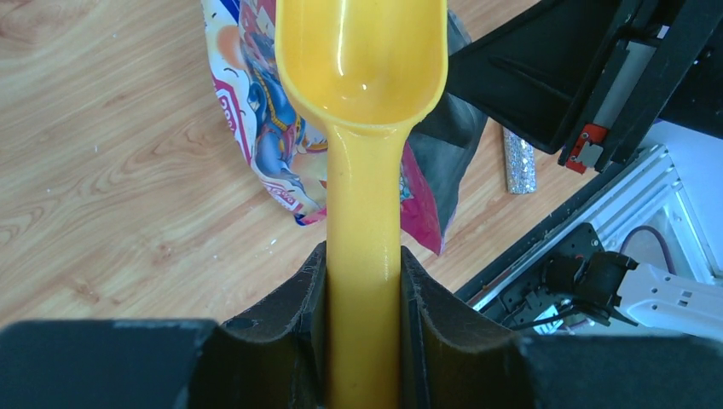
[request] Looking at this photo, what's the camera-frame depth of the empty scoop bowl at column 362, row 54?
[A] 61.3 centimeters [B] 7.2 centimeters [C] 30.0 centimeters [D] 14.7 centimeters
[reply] D
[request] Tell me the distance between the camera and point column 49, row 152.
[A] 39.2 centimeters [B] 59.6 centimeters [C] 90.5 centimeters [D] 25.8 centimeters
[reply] A
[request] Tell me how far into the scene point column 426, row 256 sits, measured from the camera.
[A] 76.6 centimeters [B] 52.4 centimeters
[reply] B
